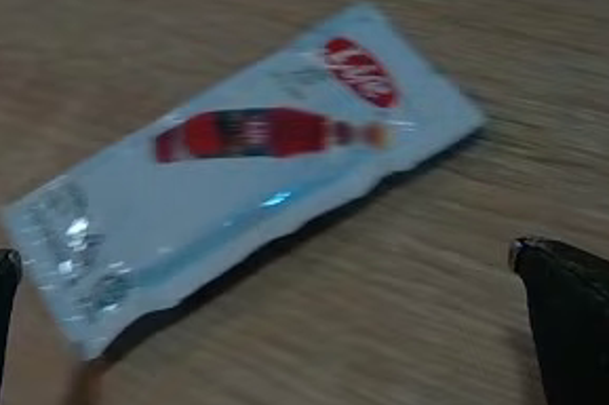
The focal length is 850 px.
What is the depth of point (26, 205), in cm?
15.2
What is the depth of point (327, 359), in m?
0.131
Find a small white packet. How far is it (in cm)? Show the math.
Pixel: (346, 108)
Edge pixels: (40, 288), (422, 61)
Span in pixels = √((422 - 40)² + (288 - 61)²) = 444 px
True span ≈ 7.9 cm
Distance from the camera = focal length · true span / span in pixels = 850 · 7.9 / 444 = 15.1 cm
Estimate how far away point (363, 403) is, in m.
0.126
